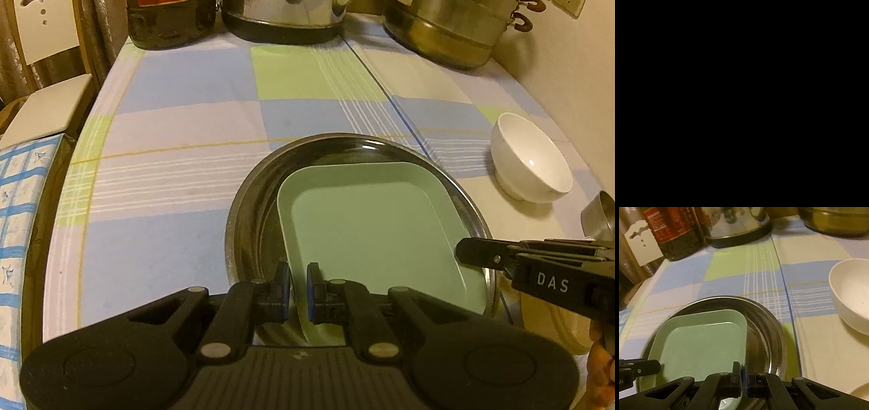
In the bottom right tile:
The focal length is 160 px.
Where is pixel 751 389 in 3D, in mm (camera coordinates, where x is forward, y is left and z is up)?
(87, -4, -46)

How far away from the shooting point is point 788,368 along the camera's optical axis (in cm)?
18.9

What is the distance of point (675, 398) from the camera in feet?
0.203

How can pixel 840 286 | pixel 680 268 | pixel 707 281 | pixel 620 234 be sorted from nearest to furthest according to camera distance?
pixel 840 286
pixel 707 281
pixel 680 268
pixel 620 234

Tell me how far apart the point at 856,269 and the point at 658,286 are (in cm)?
46.6

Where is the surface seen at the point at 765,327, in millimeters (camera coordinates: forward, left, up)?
(210, -27, -24)

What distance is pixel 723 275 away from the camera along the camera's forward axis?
14.67 inches

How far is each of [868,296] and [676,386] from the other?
254 millimetres

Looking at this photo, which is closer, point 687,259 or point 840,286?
point 840,286

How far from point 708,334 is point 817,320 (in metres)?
0.151

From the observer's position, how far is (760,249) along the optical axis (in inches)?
16.40

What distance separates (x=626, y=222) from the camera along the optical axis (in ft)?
4.050

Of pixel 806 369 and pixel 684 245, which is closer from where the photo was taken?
pixel 806 369

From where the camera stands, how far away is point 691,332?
0.202m

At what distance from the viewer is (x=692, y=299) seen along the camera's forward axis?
33.8 cm

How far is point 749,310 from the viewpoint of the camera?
235 millimetres

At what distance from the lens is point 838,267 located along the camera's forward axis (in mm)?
199

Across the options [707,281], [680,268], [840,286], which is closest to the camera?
[840,286]

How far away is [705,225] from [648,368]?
435 millimetres

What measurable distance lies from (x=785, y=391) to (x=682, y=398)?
50 mm

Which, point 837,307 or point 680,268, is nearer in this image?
point 837,307

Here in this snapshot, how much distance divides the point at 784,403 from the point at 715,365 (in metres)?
0.116

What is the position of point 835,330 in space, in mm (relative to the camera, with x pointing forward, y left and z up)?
(203, -125, -28)
